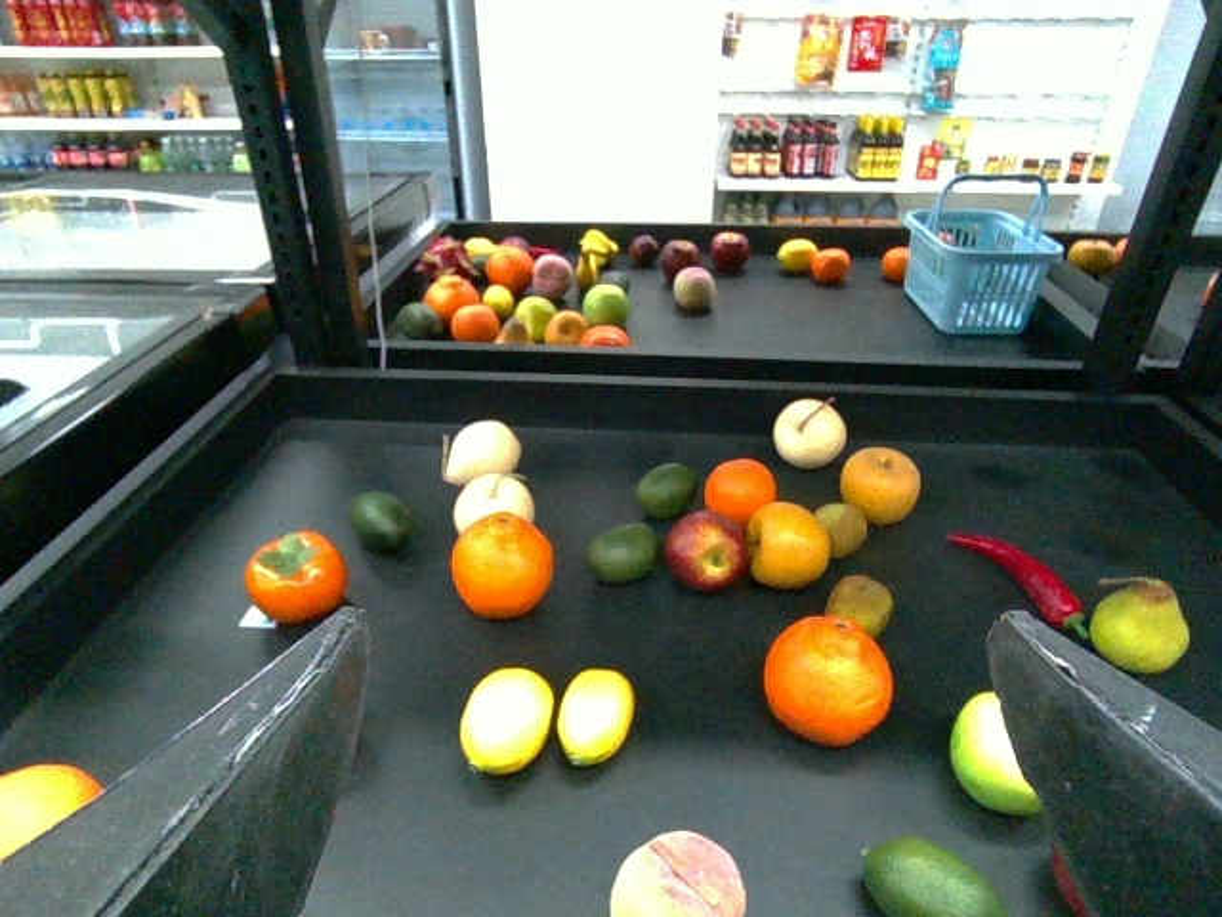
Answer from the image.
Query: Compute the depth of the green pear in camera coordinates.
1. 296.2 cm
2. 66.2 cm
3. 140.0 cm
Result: 2
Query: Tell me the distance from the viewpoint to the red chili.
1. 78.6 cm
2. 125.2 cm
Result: 1
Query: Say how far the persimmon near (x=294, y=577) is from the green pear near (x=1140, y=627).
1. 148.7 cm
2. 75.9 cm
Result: 2
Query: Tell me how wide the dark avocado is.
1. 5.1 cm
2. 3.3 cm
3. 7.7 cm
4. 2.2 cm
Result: 3
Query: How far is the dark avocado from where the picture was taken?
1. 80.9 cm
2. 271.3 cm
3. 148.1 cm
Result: 1
